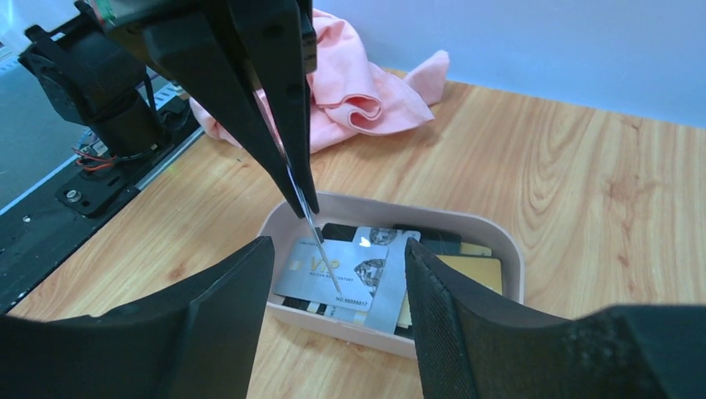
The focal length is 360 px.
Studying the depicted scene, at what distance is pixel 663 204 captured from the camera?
0.294 metres

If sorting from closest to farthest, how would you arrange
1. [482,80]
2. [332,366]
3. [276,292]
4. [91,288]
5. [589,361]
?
[589,361]
[332,366]
[276,292]
[91,288]
[482,80]

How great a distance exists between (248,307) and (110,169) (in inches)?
14.96

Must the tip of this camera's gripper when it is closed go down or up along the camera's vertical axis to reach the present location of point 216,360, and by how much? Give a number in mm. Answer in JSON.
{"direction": "down", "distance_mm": 20}

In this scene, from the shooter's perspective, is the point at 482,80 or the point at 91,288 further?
the point at 482,80

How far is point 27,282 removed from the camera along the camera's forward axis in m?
0.331

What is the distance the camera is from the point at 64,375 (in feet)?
0.150

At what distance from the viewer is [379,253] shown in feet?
0.901

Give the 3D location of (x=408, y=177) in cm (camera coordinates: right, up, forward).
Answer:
(5.7, 1.9, 34.9)

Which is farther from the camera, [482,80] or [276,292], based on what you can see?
[482,80]

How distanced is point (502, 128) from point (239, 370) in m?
0.354

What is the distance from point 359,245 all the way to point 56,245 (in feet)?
1.009

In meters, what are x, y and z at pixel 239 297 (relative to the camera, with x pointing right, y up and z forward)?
(-0.032, -0.029, 0.104)

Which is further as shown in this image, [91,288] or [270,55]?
[91,288]

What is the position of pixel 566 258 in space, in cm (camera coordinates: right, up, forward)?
(16.8, -4.8, 27.6)

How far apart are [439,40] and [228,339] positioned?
47.2cm

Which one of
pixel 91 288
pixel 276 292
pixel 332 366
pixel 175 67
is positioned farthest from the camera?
pixel 91 288

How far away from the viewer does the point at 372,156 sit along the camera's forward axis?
1.224ft

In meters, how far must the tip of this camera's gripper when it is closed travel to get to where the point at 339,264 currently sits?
0.136

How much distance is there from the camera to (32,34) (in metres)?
0.284

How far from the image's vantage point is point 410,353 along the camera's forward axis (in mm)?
229

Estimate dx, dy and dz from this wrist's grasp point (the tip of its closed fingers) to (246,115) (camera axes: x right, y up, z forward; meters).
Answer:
(-0.038, 0.054, 0.003)

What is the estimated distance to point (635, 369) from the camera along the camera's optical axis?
0.032 metres

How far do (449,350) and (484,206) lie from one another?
259 mm

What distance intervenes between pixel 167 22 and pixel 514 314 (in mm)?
128

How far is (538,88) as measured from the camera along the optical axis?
0.440 metres

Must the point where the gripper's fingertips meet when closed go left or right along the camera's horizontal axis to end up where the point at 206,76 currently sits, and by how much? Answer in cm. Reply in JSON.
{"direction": "left", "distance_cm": 4.6}
